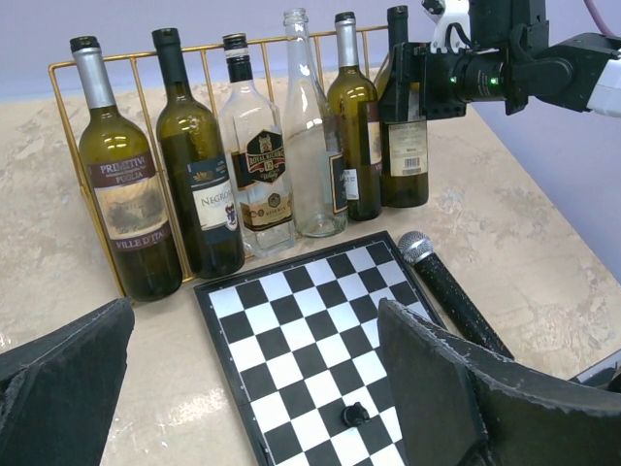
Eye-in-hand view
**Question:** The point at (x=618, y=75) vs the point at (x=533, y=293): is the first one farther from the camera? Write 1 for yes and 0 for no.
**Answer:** 0

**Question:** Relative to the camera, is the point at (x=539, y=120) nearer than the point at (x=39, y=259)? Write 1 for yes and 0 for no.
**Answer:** 0

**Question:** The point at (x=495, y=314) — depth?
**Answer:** 671 millimetres.

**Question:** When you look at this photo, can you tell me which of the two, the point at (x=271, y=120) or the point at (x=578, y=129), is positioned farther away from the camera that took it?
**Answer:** The point at (x=578, y=129).

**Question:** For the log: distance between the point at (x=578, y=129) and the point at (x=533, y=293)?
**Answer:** 336 millimetres.

